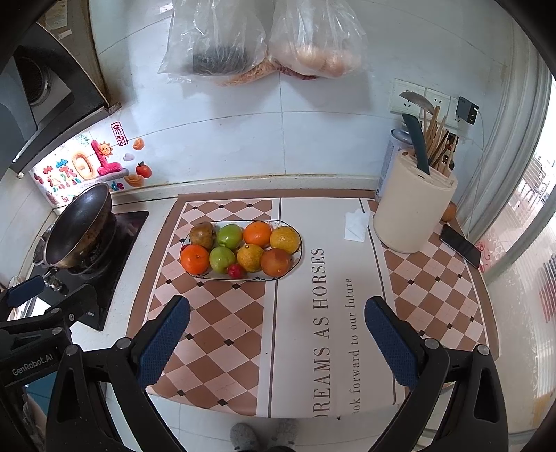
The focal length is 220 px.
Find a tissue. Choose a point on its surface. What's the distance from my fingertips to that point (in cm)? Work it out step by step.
Where the fingertips would meet: pixel (278, 295), depth ≈ 12.9 cm
Tissue: pixel (356, 226), depth ≈ 48.8 cm
Ahead = object depth - fingertip depth = 48.8 - 12.9 = 35.9 cm
Right of the fingertips ≈ 18.9 cm
Down from the fingertips ≈ -6.1 cm
Total distance = √(ahead² + right² + down²) = √(35.9² + 18.9² + (-6.1)²) = 41.0 cm
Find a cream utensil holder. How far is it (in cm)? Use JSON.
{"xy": [413, 212], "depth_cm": 36.4}
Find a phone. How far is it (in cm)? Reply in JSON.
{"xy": [461, 245], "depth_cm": 43.4}
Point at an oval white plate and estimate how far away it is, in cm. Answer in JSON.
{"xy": [209, 276], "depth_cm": 43.6}
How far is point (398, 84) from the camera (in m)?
0.341
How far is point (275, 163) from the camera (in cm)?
56.0
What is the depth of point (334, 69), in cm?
27.1
